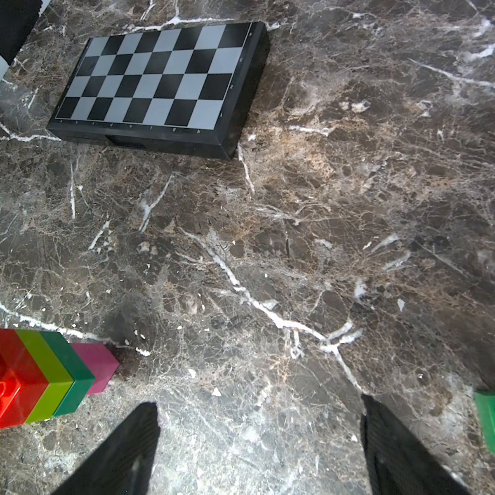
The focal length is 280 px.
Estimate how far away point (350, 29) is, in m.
0.29
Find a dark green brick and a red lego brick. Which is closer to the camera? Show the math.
Dark green brick: at (77, 370), depth ~ 22.8 cm
Red lego brick: at (9, 401), depth ~ 18.1 cm
Comparison: 18.1 < 22.8
Answer: red lego brick
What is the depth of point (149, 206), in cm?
31.7
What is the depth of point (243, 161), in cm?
29.2
